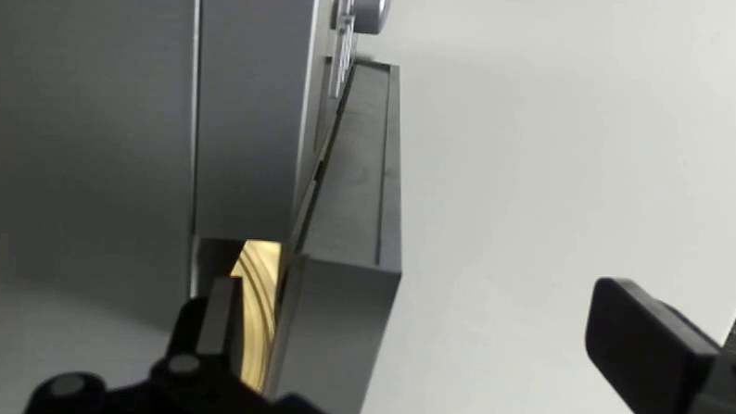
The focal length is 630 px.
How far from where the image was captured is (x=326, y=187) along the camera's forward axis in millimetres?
185

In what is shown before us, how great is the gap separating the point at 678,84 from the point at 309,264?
12.24 inches

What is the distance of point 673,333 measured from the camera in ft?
0.45

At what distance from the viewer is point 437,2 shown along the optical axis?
365 millimetres

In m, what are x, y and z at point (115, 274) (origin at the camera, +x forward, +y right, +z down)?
(0.149, -0.062, 0.017)

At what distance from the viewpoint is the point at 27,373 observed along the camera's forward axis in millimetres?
163

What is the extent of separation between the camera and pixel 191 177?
0.453 feet

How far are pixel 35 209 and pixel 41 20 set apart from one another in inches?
1.75

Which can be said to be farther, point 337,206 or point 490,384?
point 490,384

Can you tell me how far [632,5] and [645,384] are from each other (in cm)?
27.7

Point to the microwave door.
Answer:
[334, 324]

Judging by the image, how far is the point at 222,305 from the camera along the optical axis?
0.14m

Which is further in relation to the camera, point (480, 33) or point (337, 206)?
point (480, 33)

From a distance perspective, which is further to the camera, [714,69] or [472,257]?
[472,257]

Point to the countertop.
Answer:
[492,168]

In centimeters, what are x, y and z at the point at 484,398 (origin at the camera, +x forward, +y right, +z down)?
(47.7, 8.4, 14.1)

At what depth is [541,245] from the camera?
1.393 feet

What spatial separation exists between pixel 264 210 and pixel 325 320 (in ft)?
0.10

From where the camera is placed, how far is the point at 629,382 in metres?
0.15
